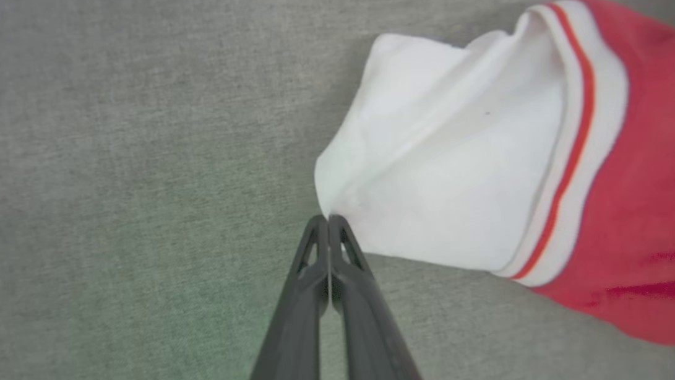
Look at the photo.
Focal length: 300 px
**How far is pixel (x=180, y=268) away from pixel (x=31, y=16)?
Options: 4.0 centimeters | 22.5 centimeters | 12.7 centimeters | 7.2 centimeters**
12.7 centimeters

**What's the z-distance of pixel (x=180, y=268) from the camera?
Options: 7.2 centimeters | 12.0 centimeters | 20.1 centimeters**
12.0 centimeters

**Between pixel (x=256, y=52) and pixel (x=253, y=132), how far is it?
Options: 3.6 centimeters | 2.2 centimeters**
3.6 centimeters

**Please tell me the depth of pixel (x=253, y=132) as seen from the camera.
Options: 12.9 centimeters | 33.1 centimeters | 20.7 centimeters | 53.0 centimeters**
12.9 centimeters

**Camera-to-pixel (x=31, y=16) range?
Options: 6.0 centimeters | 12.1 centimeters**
12.1 centimeters

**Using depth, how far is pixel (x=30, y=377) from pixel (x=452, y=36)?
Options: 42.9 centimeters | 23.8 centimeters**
23.8 centimeters

